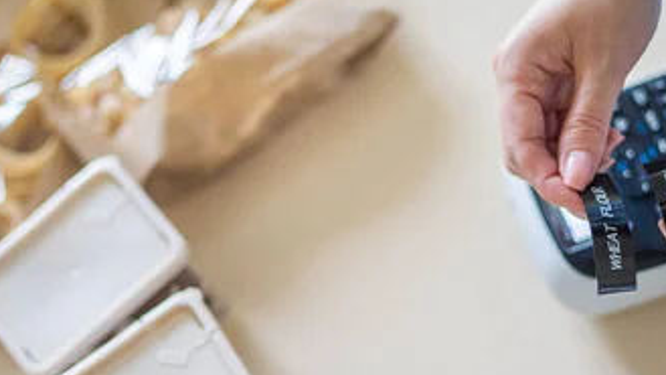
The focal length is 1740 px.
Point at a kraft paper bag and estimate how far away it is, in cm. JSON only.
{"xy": [223, 82], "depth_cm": 105.1}
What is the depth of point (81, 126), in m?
1.05
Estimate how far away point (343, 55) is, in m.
1.06
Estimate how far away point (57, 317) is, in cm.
97.2
